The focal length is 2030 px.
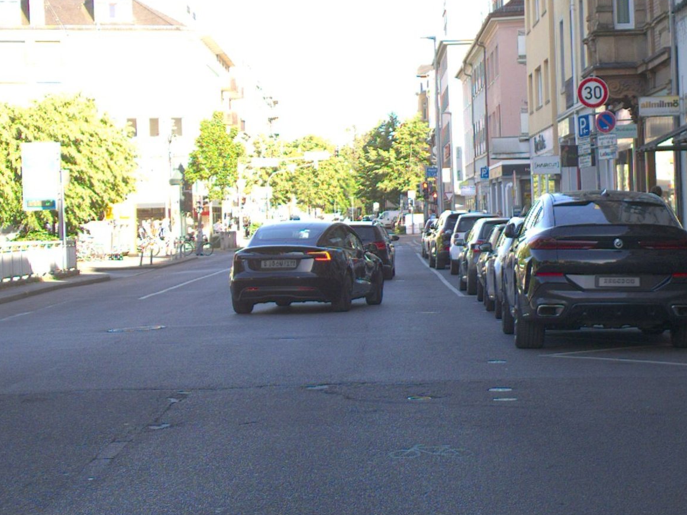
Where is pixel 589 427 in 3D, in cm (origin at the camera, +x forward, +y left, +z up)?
(1385, -168, -116)

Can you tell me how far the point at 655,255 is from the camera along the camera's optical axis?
20531 millimetres

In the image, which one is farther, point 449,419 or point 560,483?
point 449,419

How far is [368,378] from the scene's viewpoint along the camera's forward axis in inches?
721

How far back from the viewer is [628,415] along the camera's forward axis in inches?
583

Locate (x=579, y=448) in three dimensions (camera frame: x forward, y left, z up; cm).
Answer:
(1271, -148, -119)

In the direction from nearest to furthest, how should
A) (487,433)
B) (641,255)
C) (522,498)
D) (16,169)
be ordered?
(522,498)
(487,433)
(641,255)
(16,169)

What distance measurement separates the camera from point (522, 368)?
19353 millimetres

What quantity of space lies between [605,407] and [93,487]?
5.20 metres

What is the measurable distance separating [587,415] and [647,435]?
57.9 inches

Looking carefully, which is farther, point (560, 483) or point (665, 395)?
point (665, 395)

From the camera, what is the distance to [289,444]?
43.2 feet

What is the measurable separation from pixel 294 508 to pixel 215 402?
6321 millimetres

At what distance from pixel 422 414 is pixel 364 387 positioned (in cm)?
252

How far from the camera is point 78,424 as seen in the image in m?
15.0

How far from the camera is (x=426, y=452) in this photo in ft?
41.5

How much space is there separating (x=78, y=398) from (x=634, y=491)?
7502 millimetres

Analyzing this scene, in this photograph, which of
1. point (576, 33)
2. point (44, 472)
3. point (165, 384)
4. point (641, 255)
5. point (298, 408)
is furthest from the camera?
point (576, 33)

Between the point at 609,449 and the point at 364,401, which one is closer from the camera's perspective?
the point at 609,449

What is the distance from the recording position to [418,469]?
38.6 feet

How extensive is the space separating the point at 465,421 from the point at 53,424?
3.08 m

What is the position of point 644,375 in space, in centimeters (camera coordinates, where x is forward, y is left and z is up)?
(1825, -271, -106)

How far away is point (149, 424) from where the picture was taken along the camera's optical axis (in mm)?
14980
